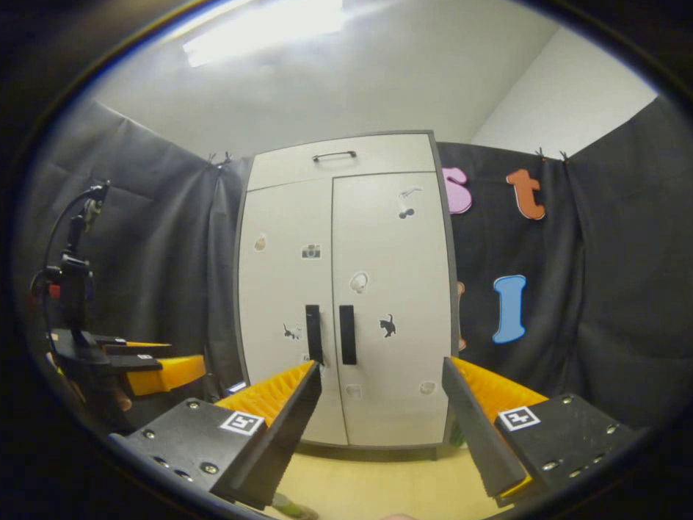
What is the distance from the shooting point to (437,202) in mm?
473

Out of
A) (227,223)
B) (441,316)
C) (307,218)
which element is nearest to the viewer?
(441,316)

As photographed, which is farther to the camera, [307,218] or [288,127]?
[288,127]

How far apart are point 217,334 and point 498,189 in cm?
152.3

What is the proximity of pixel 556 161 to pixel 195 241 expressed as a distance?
1.963m

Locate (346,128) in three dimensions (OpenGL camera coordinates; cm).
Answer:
(-4.2, 146.9, -200.7)

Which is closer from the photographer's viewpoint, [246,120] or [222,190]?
[222,190]

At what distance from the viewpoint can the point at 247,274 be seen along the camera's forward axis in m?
0.545

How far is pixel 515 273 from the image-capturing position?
0.797 meters

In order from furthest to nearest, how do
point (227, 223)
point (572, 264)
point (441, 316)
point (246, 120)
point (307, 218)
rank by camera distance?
point (246, 120)
point (227, 223)
point (572, 264)
point (307, 218)
point (441, 316)

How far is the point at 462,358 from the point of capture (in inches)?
31.82

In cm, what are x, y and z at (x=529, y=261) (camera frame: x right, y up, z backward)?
(77.8, -0.4, -78.7)

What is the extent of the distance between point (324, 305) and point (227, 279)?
2.494 feet

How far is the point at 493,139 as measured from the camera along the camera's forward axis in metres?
1.575

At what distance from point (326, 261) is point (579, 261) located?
115.1 centimetres

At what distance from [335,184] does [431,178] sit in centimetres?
22.4

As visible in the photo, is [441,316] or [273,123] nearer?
[441,316]

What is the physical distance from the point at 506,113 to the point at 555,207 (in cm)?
134.9

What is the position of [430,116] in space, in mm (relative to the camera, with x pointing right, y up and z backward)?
(747, 1586, -1772)

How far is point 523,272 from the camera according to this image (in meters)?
0.789

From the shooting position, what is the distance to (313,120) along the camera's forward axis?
1.852 metres

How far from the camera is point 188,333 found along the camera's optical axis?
35.43 inches

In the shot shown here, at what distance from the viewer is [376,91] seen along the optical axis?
4.960 feet
